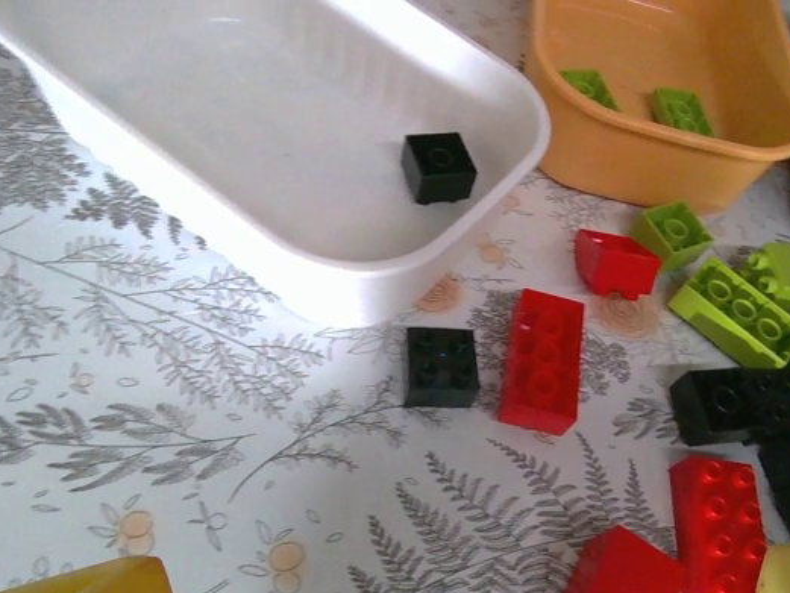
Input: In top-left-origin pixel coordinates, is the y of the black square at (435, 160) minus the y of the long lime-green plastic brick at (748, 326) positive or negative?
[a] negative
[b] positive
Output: a
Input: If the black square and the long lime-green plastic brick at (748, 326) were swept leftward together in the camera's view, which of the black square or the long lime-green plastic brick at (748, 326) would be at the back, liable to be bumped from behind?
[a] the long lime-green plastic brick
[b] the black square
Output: a
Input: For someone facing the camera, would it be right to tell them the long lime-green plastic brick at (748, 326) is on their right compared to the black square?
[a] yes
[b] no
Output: b
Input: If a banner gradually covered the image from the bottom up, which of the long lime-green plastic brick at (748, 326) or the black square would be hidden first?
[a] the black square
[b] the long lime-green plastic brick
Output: b
